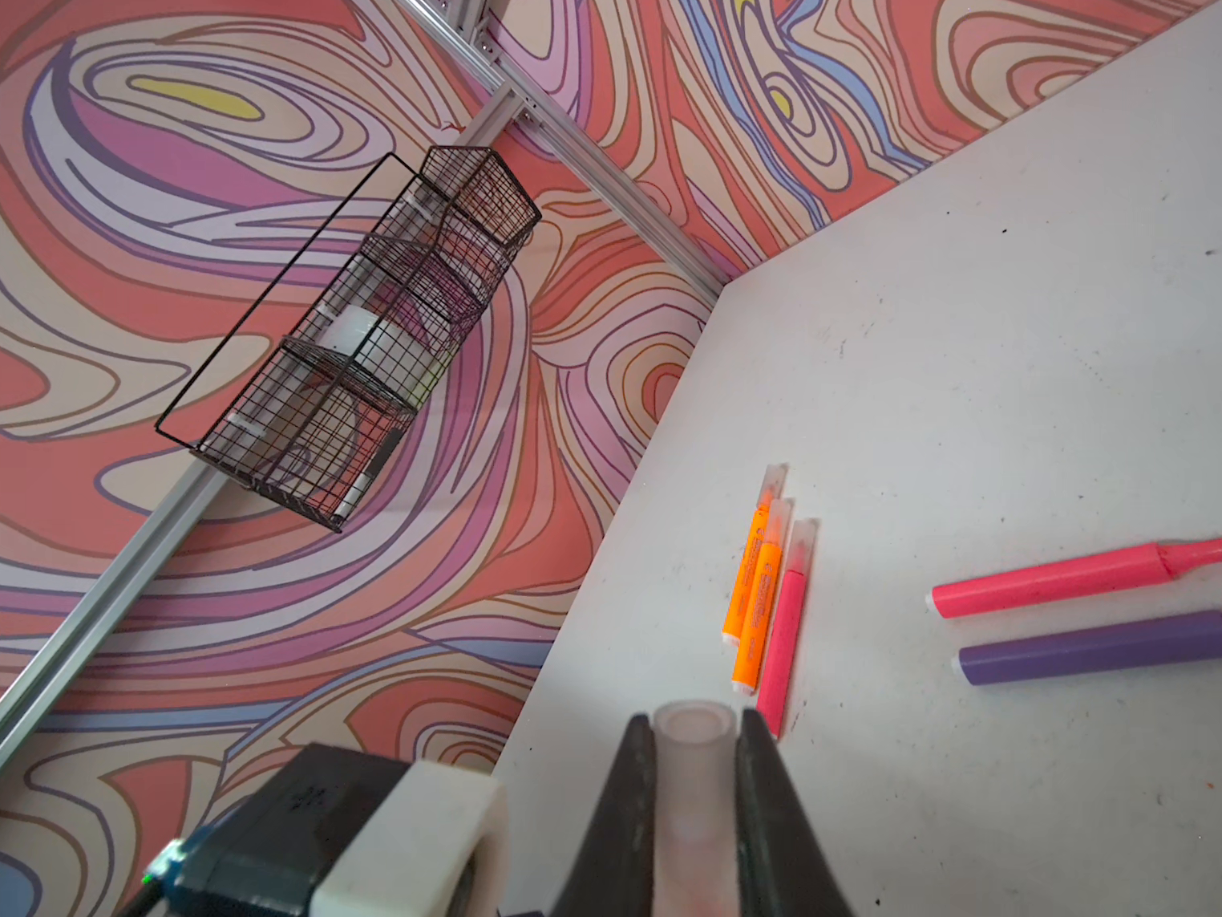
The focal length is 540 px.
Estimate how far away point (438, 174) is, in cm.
60.1
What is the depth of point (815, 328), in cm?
53.8
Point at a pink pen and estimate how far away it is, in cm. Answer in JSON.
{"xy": [1149, 564], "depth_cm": 21.1}
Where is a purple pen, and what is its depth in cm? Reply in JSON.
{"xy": [1208, 634], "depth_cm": 18.7}
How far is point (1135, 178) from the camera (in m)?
0.330
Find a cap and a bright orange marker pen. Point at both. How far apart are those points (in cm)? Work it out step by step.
Cap: at (802, 541), depth: about 37.7 cm
Bright orange marker pen: at (770, 493), depth: about 43.3 cm
Offset in the image plane: about 2.9 cm
Depth offset = 43.3 - 37.7 = 5.6 cm
Distance = sqrt(offset in the image plane^2 + depth offset^2) = sqrt(2.9^2 + 5.6^2) = 6.3 cm
